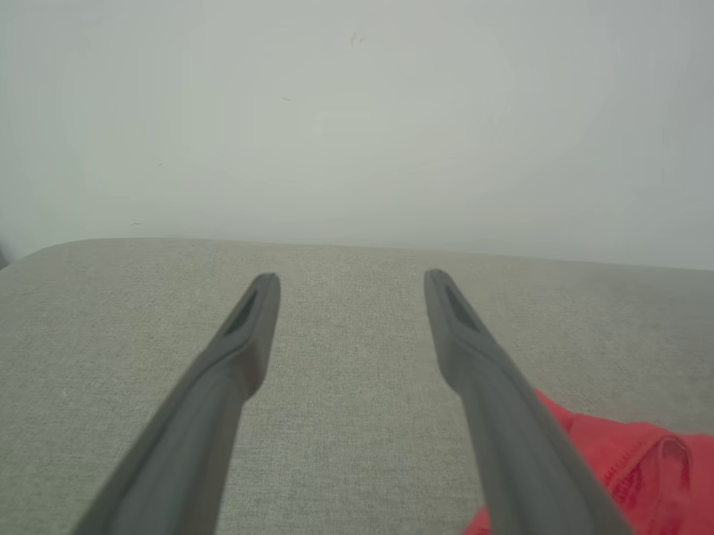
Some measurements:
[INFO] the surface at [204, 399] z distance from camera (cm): 7
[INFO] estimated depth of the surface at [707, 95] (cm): 55
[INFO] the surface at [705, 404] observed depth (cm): 28
